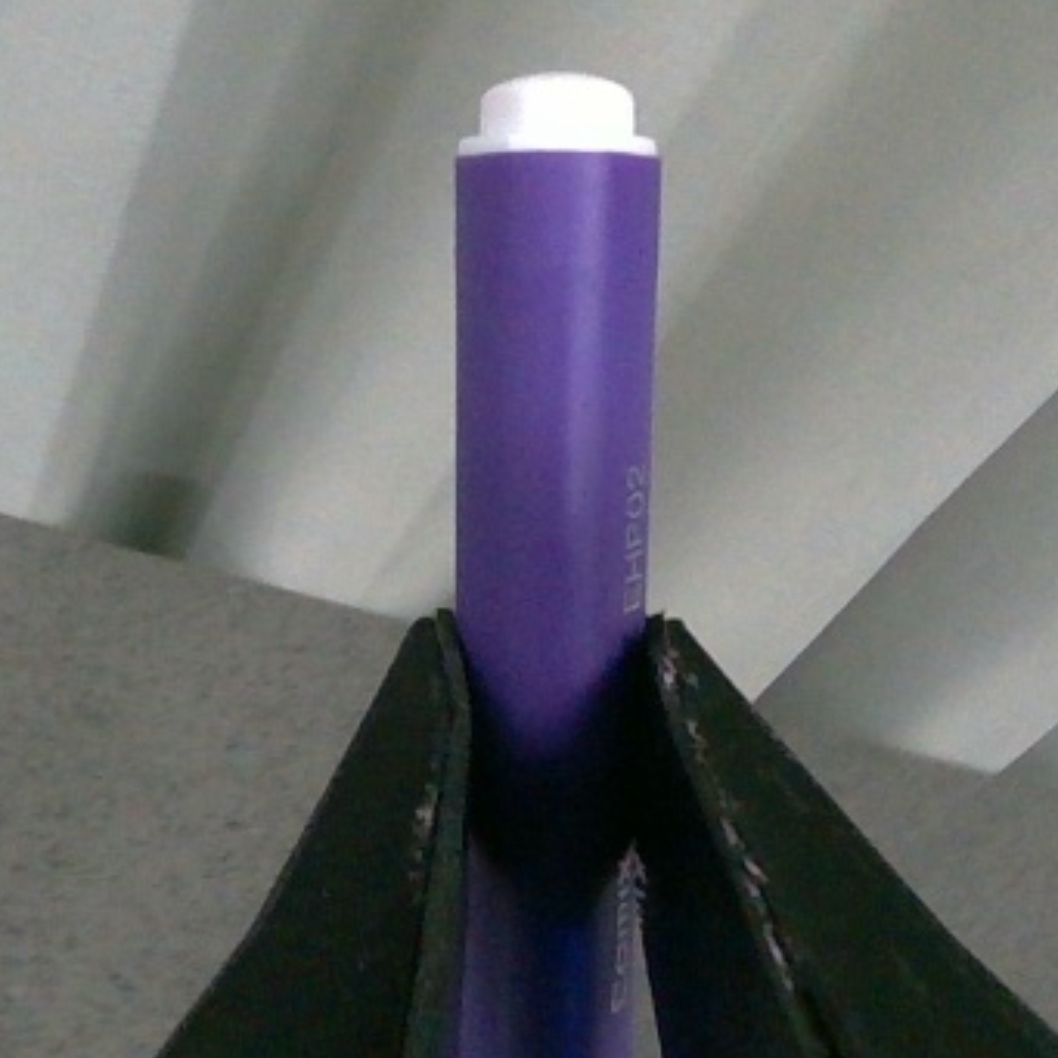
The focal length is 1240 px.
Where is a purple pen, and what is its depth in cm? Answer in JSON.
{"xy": [556, 395], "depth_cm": 8.8}
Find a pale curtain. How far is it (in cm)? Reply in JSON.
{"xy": [57, 20], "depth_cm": 31.6}
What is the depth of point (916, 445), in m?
0.422
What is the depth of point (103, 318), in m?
0.376
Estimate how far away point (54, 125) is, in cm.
33.4
